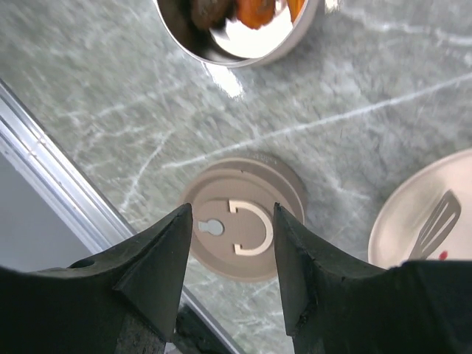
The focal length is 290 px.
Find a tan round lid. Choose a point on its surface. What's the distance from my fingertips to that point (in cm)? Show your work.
Where the fingertips would meet: pixel (231, 211), depth ≈ 14.9 cm
Tan round lid: pixel (233, 195), depth ≈ 25.1 cm
Ahead = object depth - fingertip depth = 25.1 - 14.9 = 10.2 cm
Right of the fingertips ≈ -0.2 cm
Down from the fingertips ≈ -0.1 cm
Total distance = sqrt(ahead^2 + right^2 + down^2) = sqrt(10.2^2 + (-0.2)^2 + (-0.1)^2) = 10.2 cm
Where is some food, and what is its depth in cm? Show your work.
Position in the image: (254, 14)
Edge pixels: (237, 14), (273, 14)
Size in pixels = 273 - 237 = 36 px
Actual size ≈ 2.9 cm
Depth = focal length * actual size / size in pixels = 290 * 2.9 / 36 = 23.4 cm
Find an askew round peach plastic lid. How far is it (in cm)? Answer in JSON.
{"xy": [423, 223], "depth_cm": 26.1}
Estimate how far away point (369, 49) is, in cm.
23.5
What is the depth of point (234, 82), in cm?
27.8
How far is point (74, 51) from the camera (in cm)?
32.1
